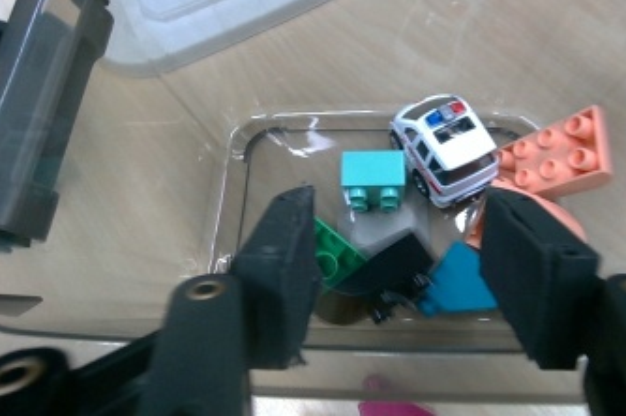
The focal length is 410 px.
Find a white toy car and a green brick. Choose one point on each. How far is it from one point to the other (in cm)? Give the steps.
White toy car: at (443, 150), depth ≈ 19.8 cm
Green brick: at (328, 257), depth ≈ 19.3 cm
Offset in the image plane ≈ 7.5 cm
Depth offset = 19.8 - 19.3 = 0.5 cm
Total distance = sqrt(offset in the image plane^2 + depth offset^2) = sqrt(7.5^2 + 0.5^2) = 7.5 cm
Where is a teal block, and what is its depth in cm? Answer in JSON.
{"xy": [373, 182], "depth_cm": 20.1}
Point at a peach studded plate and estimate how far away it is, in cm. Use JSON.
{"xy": [557, 154], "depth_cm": 19.3}
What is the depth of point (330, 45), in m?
0.276
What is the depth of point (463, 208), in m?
0.229
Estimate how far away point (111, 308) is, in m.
0.220
